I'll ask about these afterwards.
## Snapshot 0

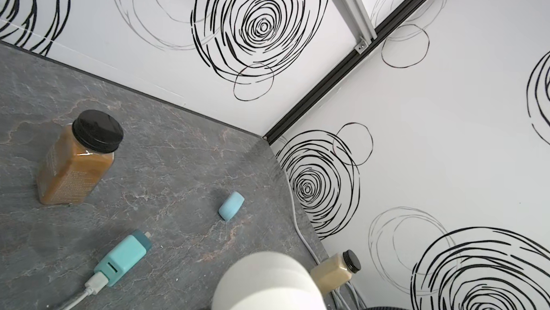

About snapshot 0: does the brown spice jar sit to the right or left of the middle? left
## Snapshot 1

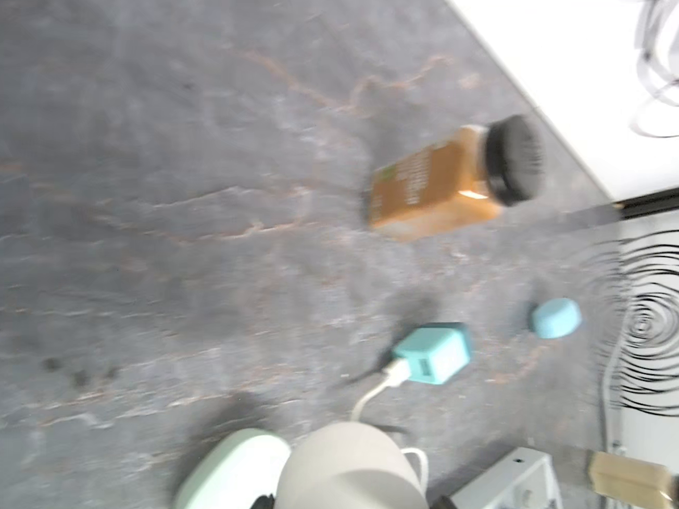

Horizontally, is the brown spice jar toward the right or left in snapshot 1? right
